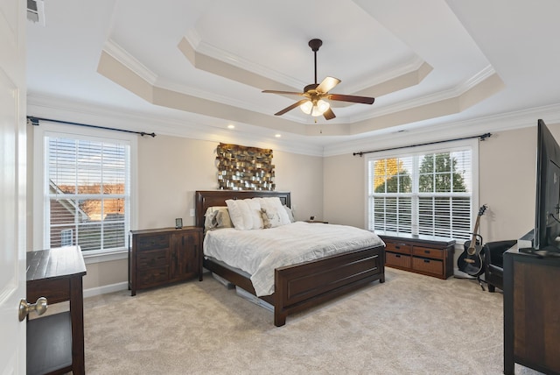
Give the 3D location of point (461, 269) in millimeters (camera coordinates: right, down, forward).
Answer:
(2723, 1227, 4117)

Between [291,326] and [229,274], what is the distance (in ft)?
3.79

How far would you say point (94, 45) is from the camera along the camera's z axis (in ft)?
7.07

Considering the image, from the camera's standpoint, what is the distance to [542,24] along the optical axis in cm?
185

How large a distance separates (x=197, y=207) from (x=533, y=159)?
4.82 m

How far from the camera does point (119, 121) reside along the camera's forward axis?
12.3 ft

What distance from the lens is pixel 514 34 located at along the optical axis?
77.7 inches

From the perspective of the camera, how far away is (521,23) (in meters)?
1.85

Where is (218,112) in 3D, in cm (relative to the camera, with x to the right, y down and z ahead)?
(-92, -112, 410)

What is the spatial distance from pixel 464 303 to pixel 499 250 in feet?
3.11

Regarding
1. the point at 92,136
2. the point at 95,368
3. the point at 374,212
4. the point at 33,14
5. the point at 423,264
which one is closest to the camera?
the point at 33,14

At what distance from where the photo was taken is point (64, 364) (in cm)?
189

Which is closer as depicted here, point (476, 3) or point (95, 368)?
point (476, 3)

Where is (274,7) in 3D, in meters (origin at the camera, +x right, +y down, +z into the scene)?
(-0.05, -1.61, 2.45)

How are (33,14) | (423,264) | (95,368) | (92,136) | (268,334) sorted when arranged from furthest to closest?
(423,264), (92,136), (268,334), (95,368), (33,14)

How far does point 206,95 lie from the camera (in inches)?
154

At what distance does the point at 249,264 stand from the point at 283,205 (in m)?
2.38

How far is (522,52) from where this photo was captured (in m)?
2.22

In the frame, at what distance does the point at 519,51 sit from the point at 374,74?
5.75 ft

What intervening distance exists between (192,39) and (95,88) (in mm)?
1172

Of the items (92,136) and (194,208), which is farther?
(194,208)

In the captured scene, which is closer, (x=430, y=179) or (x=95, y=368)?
(x=95, y=368)

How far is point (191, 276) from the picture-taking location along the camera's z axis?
156 inches
